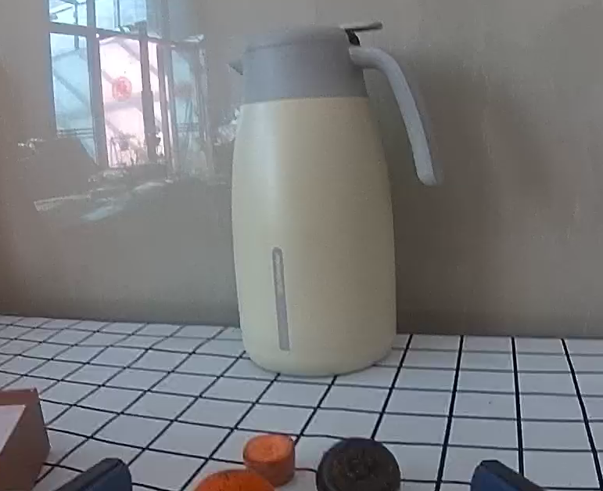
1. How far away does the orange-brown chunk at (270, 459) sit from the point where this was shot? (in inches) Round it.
about 12in
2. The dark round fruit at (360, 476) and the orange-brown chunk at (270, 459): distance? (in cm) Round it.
about 5cm
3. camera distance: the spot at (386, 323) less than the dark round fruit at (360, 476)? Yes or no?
no
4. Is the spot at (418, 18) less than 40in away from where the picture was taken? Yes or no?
yes
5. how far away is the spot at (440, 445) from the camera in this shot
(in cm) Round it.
about 33cm
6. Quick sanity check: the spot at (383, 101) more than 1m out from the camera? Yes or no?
no
